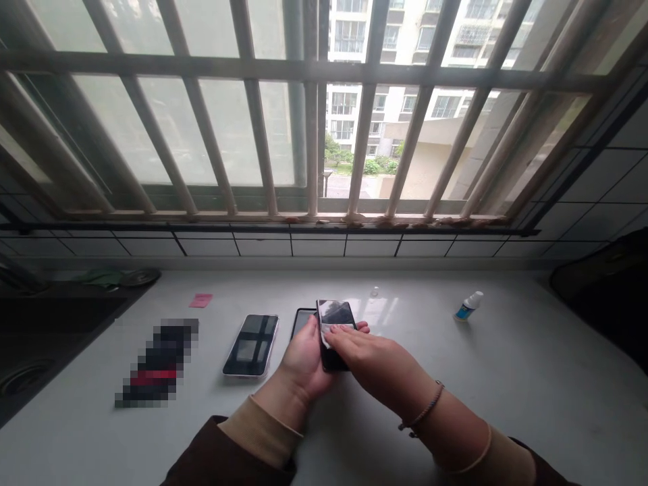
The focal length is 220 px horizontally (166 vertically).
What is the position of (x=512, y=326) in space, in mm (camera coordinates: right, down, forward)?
(411, 244, 466)

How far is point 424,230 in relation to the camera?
578 mm

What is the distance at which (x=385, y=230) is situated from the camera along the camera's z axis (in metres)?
0.58

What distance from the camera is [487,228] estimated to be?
57.7 cm

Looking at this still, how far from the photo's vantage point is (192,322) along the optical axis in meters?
0.45

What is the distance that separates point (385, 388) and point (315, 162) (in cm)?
52.0

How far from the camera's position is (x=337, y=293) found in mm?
554

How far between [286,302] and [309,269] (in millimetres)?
153

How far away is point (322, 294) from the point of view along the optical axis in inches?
21.78

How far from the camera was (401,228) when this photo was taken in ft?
1.89

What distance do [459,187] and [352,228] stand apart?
1.672 ft

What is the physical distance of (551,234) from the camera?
1.942ft

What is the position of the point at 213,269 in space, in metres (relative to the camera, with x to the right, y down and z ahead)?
(-0.331, 0.106, 0.653)

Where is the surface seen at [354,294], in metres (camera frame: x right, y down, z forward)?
(0.080, 0.177, 0.557)

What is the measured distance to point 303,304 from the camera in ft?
1.70
